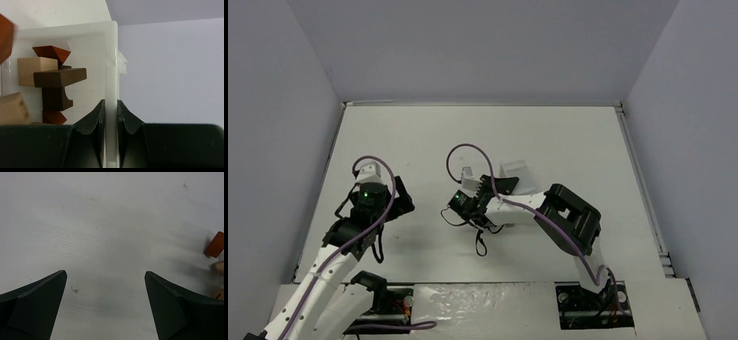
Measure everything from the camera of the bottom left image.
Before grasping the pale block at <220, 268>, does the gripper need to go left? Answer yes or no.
no

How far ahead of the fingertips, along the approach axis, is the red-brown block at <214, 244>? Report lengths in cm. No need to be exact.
15 cm

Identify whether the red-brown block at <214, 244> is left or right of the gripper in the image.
right

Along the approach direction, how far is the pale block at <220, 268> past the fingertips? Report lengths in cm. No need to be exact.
11 cm

